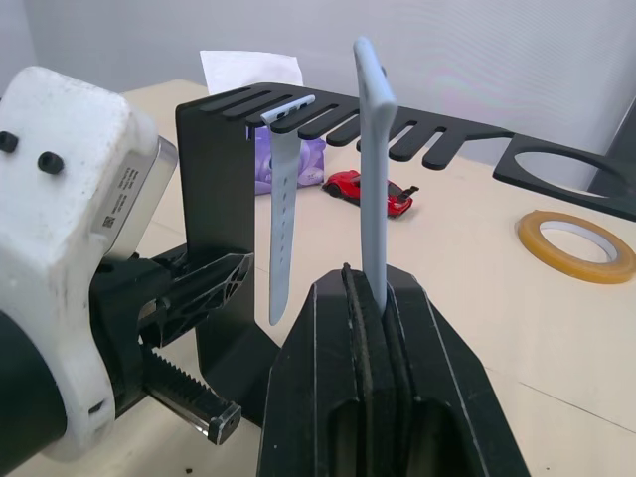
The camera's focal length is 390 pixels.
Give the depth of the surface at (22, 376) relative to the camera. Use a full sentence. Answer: From where the picture was taken, the surface at (22, 376) is about 9.6 centimetres away.
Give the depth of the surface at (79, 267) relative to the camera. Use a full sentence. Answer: From where the picture was taken, the surface at (79, 267) is about 9.5 centimetres away.
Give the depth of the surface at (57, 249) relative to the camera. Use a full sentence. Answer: From where the picture was taken, the surface at (57, 249) is about 9.0 centimetres away.
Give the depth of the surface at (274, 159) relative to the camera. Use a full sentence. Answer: From where the picture was taken, the surface at (274, 159) is about 13.9 centimetres away.
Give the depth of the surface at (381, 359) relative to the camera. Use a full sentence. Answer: From where the picture was taken, the surface at (381, 359) is about 6.2 centimetres away.
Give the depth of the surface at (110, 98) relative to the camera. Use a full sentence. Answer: From where the picture was taken, the surface at (110, 98) is about 9.6 centimetres away.
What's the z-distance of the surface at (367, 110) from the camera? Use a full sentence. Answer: The surface at (367, 110) is at a depth of 6.3 centimetres.
